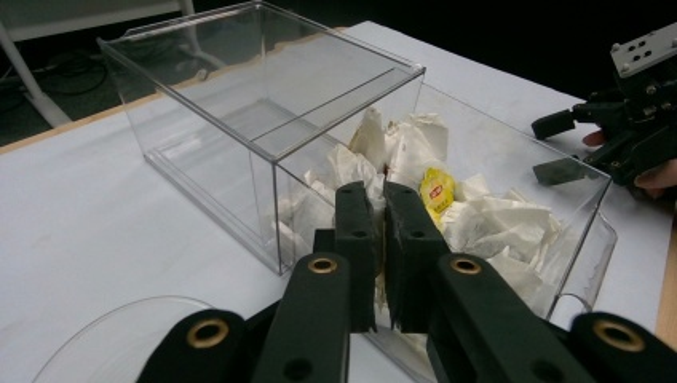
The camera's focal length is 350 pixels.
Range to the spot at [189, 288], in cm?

The spot at [189, 288] sits 23.9 centimetres from the camera.

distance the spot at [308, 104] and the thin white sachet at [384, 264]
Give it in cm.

The spot at [308, 104] and the thin white sachet at [384, 264] are 29.3 centimetres apart.

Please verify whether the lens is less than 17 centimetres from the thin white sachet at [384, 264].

Yes

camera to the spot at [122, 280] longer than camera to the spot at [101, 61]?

No

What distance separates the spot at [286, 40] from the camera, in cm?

The spot at [286, 40] lies at roughly 34.1 centimetres from the camera.

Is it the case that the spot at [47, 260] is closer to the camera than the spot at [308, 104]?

Yes

